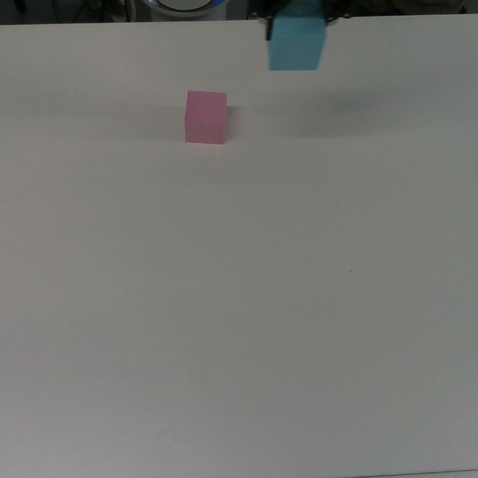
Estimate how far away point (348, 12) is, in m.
0.696
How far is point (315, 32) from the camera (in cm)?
74.1
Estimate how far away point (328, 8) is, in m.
0.682
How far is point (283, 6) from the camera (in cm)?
67.7
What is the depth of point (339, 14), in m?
0.702
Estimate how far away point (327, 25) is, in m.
0.722
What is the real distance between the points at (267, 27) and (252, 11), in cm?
3.4
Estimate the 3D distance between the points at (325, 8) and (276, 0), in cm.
5.8
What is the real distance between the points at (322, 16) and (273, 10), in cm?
6.1
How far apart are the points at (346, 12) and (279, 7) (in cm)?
8.3
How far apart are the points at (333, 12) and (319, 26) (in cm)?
2.4
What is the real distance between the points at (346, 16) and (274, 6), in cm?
9.1
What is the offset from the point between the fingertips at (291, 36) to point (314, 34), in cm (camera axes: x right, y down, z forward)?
2.9, -0.2, 0.0
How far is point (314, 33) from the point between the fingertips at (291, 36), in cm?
3.0
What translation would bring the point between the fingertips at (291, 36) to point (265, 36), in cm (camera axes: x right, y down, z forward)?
-3.4, 0.6, -1.9
